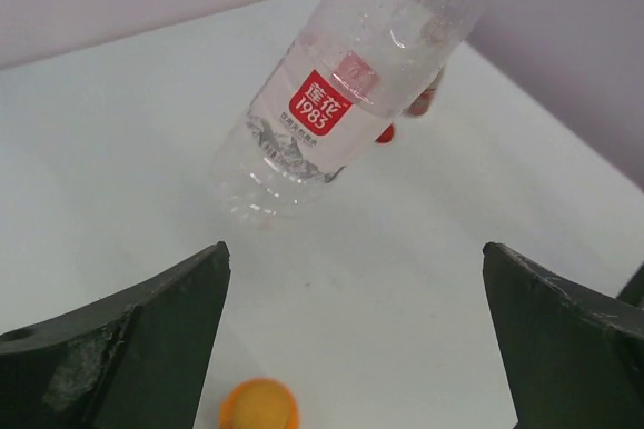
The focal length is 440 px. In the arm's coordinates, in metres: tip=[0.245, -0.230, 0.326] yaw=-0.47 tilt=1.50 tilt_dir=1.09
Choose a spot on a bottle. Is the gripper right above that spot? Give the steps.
Bottle: at (382, 35)
Going straight down, the gripper lands at: (285, 415)
Error right in the image ≈ 0.007 m
Error up in the image ≈ 0.097 m
Image right, in the arm's axes = (cos(yaw), sin(yaw)) = (cos(-0.47), sin(-0.47)) = (0.892, -0.453)
Image up, in the arm's axes = (-sin(yaw), cos(yaw)) = (0.453, 0.892)
Move = error right * image right + error up * image up = 0.007 * (0.892, -0.453) + 0.097 * (0.453, 0.892) = (0.050, 0.083) m
New position = tip + move = (0.245, -0.230) + (0.050, 0.083) = (0.295, -0.147) m
Length of the move = sqrt(0.050^2 + 0.083^2) = 0.097 m
Lined up (within 0.02 m)? 0.097 >= 0.02, so no
